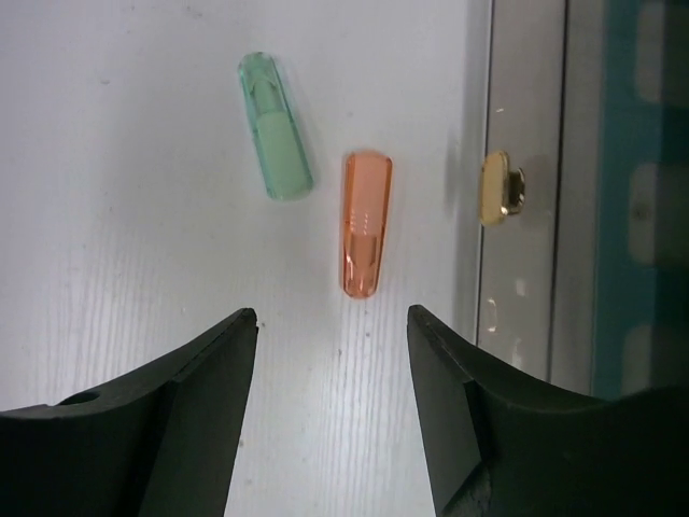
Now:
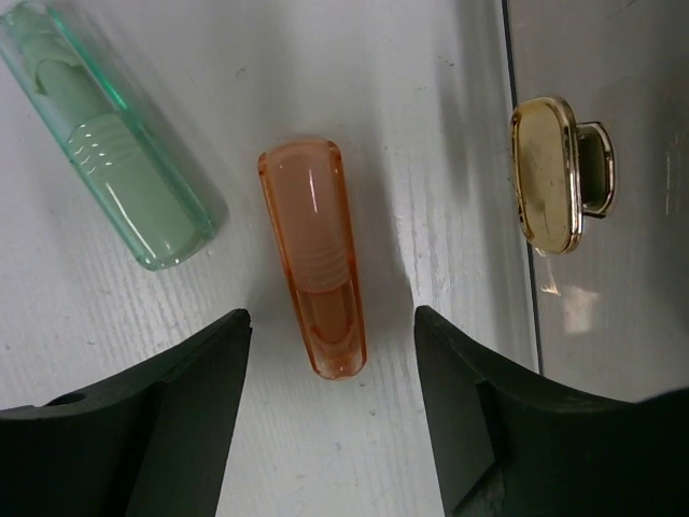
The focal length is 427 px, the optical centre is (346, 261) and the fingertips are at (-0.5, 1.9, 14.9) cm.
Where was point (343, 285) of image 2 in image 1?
[375, 238]
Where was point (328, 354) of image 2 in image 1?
[354, 277]
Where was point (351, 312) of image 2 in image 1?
[375, 256]
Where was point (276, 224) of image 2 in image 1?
[347, 193]
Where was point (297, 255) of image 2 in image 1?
[355, 213]
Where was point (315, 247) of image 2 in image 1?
[366, 211]
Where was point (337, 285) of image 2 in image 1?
[372, 237]
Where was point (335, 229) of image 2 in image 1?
[379, 206]
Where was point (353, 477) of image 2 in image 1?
[343, 379]
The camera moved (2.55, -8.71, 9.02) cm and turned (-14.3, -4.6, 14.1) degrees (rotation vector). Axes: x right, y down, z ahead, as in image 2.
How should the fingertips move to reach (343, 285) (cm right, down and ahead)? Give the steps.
In image 1: (375, 238)
Lens distortion: small
Without the rotation = (375, 238) rotated by (14.3, 4.6, -14.1) degrees = (391, 116)
Shift in y = 116 - 285 = -169 px
Pixels from centre = 116 - 261 = -145 px
Depth = (focal length * move down - pixels from centre * move ahead) / shift = (427 * (-8.71) - (-145) * 9.02) / (-169) = (-3719.17 - (-1307.9)) / (-169) = -2411.27 / (-169) = 14.3 cm
Right of the camera = (x - centre x) * depth / focal length = (343 - 346) * 14.3 / 427 = -0.1 cm
Down from the camera = (y - centre y) * depth / focal length = (285 - 261) * 14.3 / 427 = 0.8 cm
Offset = (right, down, depth) - fingertips = (-0.1, 0.8, 14.3) - (-0.5, 1.9, 14.9) = (0.4, -1.1, -0.6) cm
Is that point where the fingertips would close? maybe
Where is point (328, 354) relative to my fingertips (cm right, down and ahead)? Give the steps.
In image 1: (354, 277)
Lens distortion: small
Without the rotation = (354, 277) rotated by (14.3, 4.6, -14.1) degrees = (379, 163)
Shift in y = 163 - 354 = -191 px
Pixels from centre = 163 - 261 = -98 px
Depth = (focal length * move down - pixels from centre * move ahead) / shift = (427 * (-8.71) - (-98) * 9.02) / (-191) = (-3719.17 - (-883.96)) / (-191) = -2835.21 / (-191) = 14.8 cm
Right of the camera = (x - centre x) * depth / focal length = (328 - 346) * 14.8 / 427 = -0.6 cm
Down from the camera = (y - centre y) * depth / focal length = (354 - 261) * 14.8 / 427 = 3.2 cm
Offset = (right, down, depth) - fingertips = (-0.6, 3.2, 14.8) - (-0.5, 1.9, 14.9) = (-0.1, 1.3, -0.1) cm
Is that point where the fingertips would close? yes
